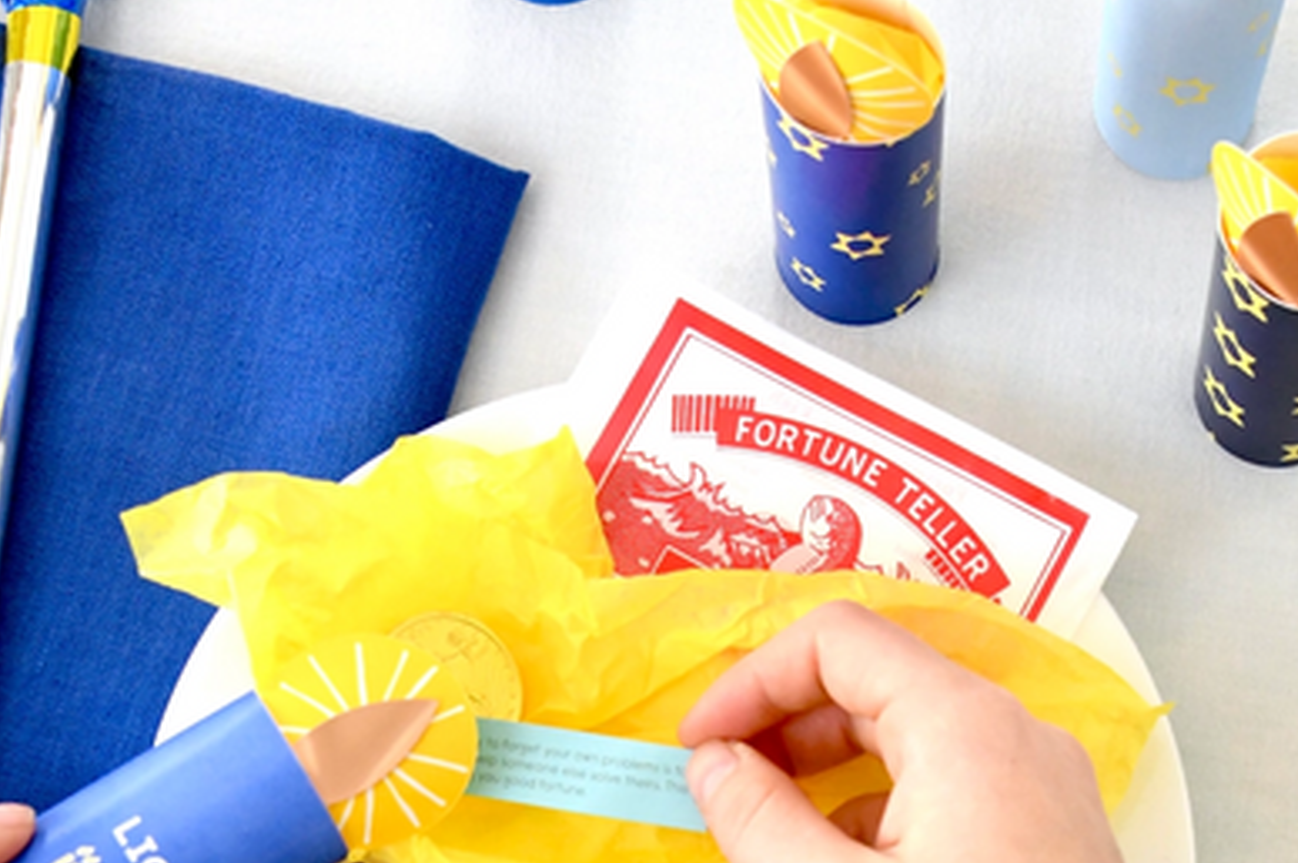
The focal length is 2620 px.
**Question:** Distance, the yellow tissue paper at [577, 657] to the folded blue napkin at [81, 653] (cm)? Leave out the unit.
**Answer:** 9.7

